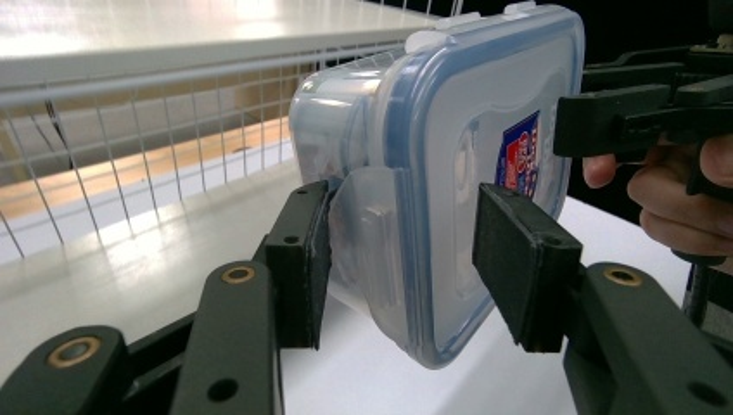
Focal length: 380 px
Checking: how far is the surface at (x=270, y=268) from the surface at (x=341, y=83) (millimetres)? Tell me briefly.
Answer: 59 mm or so.
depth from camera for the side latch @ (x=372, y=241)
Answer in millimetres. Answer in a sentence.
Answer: The depth is 103 mm.
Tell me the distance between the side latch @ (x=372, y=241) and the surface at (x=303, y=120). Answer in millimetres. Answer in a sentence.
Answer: My estimate is 41 mm.
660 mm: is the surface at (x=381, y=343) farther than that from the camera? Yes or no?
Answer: no
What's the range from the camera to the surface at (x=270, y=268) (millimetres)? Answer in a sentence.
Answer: It's about 76 mm away.
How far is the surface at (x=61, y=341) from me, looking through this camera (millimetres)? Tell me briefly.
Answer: 57 mm from the camera.
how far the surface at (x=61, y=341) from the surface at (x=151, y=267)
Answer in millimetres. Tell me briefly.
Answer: Around 273 mm, point to point.
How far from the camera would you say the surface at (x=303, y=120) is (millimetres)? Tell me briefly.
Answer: About 110 mm.
